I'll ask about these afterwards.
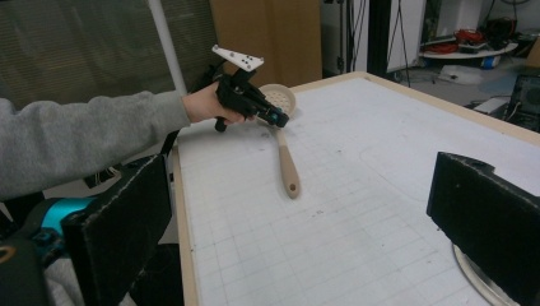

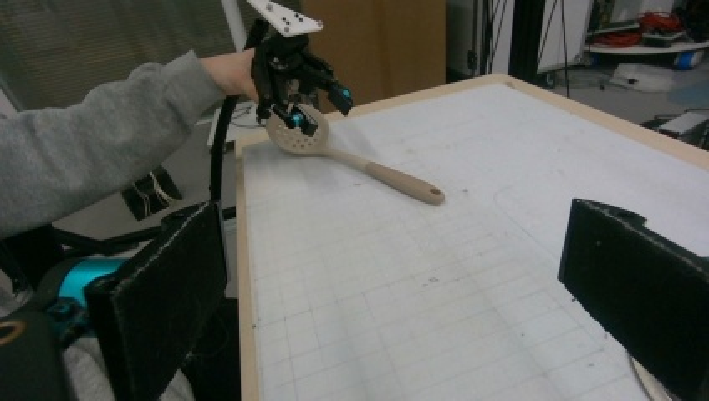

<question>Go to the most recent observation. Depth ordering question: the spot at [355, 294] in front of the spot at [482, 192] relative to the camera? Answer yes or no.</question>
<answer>yes</answer>
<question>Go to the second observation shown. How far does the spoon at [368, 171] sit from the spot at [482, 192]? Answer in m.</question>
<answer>0.146 m</answer>
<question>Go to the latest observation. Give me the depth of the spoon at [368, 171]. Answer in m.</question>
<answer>0.481 m</answer>
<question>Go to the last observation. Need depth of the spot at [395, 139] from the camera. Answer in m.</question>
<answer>0.566 m</answer>
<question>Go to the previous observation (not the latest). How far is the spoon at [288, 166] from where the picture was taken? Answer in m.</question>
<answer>0.414 m</answer>
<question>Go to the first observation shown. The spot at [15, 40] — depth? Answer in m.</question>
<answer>2.071 m</answer>
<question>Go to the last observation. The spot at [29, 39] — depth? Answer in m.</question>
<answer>2.127 m</answer>
